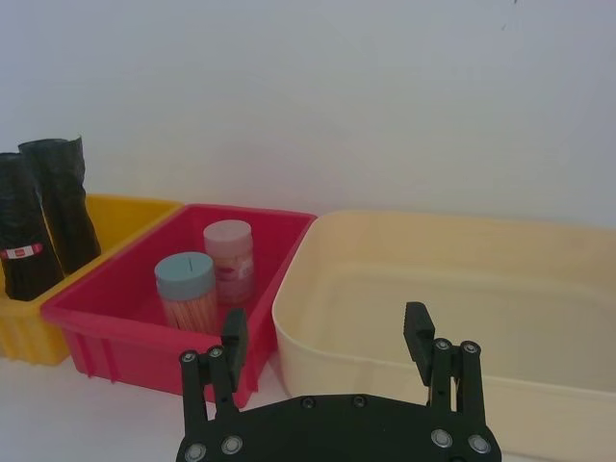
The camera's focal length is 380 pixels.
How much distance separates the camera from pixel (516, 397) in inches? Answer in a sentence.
I'd estimate 8.7 inches.
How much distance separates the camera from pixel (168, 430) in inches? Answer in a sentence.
I'd estimate 11.0 inches.
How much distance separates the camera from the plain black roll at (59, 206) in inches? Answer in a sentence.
I'd estimate 16.8 inches.
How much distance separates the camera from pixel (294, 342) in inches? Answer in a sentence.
I'd estimate 9.8 inches.
